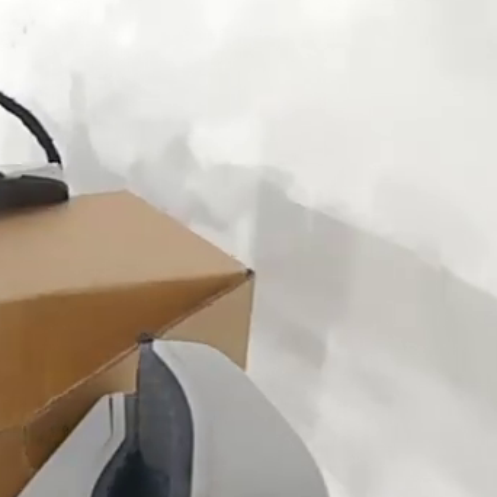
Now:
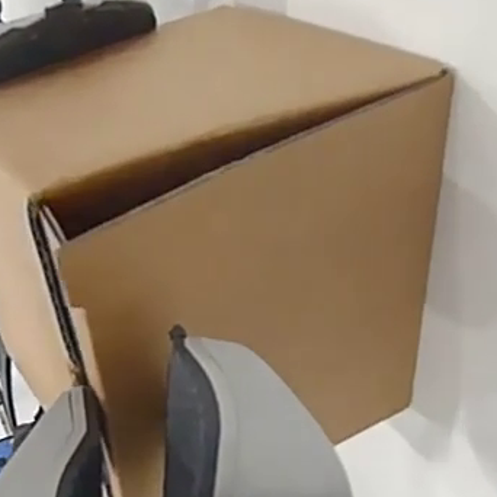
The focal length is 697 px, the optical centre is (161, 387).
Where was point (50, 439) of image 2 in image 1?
moved
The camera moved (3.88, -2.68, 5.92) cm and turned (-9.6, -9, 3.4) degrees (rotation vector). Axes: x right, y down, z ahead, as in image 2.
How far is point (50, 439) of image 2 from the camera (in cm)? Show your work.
Match in image 1: it moved, so can't triangulate
Depth ≈ 11.2 cm
